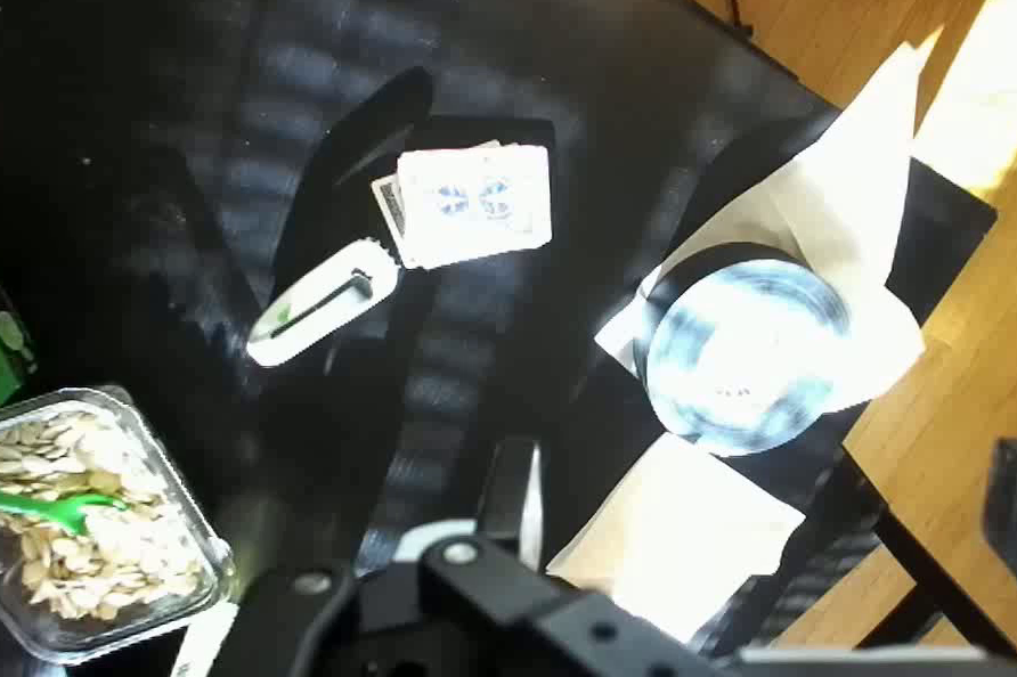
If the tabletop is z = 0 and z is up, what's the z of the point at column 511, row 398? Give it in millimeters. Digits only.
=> 0
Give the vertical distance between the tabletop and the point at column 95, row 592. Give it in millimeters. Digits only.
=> 55
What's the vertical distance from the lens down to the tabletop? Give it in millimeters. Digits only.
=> 568
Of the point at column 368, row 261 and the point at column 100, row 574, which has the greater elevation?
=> point at column 100, row 574
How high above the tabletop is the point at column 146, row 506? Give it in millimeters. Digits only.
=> 46
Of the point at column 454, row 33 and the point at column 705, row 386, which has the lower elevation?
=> point at column 454, row 33
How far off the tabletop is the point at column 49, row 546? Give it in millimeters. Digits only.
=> 46
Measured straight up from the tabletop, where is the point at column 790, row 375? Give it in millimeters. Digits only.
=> 43
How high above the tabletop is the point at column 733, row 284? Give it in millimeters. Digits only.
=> 42
